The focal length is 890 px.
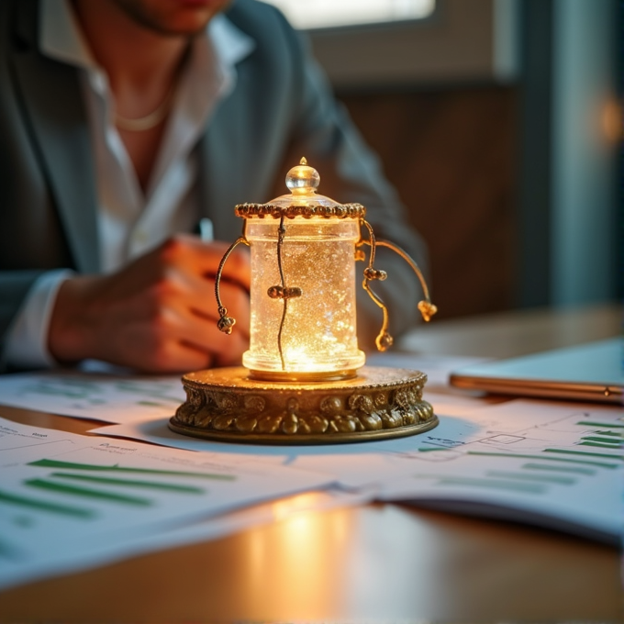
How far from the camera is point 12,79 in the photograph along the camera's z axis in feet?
4.86

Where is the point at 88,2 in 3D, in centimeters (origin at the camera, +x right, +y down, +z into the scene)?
(-42, -59, 169)

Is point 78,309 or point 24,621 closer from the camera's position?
point 24,621

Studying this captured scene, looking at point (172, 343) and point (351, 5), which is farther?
point (351, 5)

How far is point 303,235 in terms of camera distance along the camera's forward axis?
74 cm

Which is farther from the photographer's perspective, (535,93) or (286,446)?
(535,93)

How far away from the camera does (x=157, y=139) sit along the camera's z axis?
174cm

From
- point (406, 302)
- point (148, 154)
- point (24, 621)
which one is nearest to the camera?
point (24, 621)

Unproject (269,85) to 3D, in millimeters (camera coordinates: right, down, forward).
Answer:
(-87, -462, 1825)

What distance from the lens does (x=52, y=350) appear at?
47.7 inches

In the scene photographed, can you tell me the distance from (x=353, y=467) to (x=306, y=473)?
0.13ft

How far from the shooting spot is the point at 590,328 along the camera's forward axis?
69.9 inches

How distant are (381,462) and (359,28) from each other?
261cm

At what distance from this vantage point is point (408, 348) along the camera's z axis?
143 centimetres

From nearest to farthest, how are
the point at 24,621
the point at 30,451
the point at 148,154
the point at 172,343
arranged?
the point at 24,621
the point at 30,451
the point at 172,343
the point at 148,154

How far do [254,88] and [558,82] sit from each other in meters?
1.39

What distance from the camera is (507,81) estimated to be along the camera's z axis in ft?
9.41

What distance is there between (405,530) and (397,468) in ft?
0.39

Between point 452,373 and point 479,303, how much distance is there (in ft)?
7.02

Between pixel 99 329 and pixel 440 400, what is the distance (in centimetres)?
47

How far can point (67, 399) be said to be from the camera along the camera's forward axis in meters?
0.91

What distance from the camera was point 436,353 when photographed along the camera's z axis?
135 centimetres

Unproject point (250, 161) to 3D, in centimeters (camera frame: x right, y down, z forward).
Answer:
(-12, -30, 178)
